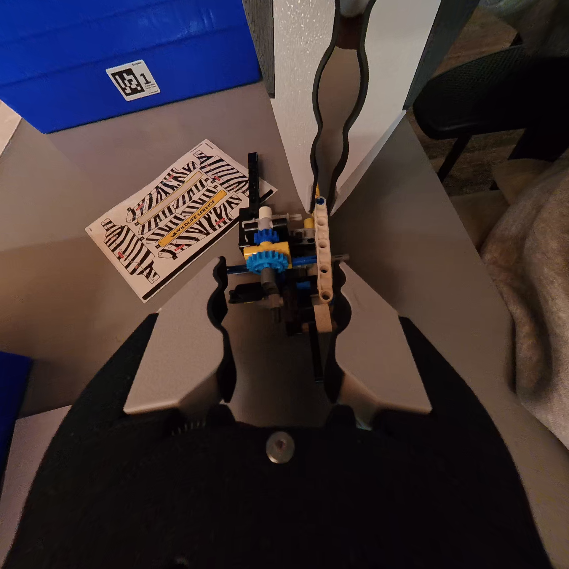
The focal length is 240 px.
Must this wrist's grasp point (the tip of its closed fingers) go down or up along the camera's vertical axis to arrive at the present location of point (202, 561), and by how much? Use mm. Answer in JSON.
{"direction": "down", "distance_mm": 57}

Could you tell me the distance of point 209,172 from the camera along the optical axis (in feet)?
0.755

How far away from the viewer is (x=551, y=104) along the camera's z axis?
0.199m

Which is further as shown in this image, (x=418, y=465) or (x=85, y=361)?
(x=85, y=361)

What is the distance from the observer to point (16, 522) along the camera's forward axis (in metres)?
0.135

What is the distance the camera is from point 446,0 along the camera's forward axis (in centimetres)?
8.9

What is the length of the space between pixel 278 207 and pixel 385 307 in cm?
14.1

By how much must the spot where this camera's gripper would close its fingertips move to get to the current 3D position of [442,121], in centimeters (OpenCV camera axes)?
(14.2, -13.2, 6.2)

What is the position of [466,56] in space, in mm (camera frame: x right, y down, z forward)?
(1034, -1300, 1360)

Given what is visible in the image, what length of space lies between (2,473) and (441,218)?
0.342 meters

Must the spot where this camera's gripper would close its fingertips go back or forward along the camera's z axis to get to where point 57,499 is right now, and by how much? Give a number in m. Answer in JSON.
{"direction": "back", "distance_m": 0.107}

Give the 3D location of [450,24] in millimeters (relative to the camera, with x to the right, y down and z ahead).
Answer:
(65, -101, 93)

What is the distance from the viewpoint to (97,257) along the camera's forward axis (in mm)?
206

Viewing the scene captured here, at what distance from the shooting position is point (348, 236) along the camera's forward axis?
0.189 metres

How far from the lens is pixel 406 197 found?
0.197 meters

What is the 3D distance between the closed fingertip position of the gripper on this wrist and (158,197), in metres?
0.156

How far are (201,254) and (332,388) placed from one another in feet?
0.512

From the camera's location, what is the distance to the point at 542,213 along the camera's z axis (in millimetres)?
149

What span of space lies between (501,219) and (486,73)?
5.53 inches

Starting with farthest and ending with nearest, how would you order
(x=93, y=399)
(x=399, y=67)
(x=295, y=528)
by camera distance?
1. (x=399, y=67)
2. (x=93, y=399)
3. (x=295, y=528)

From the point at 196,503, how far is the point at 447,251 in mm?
200

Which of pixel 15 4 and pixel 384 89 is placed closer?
pixel 384 89

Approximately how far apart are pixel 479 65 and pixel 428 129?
0.078 m

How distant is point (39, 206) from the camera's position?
0.238m

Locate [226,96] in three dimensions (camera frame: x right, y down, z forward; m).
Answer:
(-0.067, -0.217, 0.276)

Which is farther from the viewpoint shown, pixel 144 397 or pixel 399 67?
pixel 399 67

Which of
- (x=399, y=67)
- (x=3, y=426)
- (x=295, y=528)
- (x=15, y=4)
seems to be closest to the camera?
(x=295, y=528)
